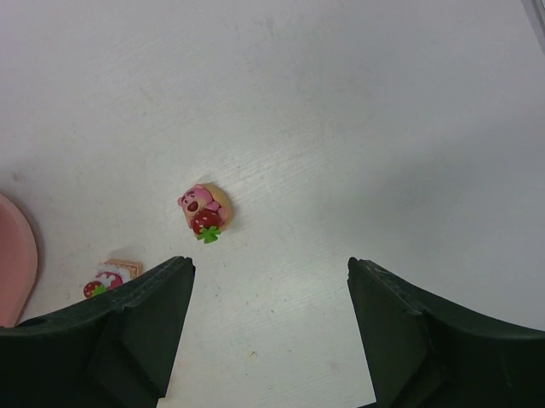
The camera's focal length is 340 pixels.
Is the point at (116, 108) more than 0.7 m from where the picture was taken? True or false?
False
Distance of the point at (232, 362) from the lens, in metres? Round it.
Roughly 0.42 m.
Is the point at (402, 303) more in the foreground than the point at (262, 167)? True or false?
True
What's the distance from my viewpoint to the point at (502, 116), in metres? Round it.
Depth: 0.34 m.
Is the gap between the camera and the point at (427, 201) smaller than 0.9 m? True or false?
True
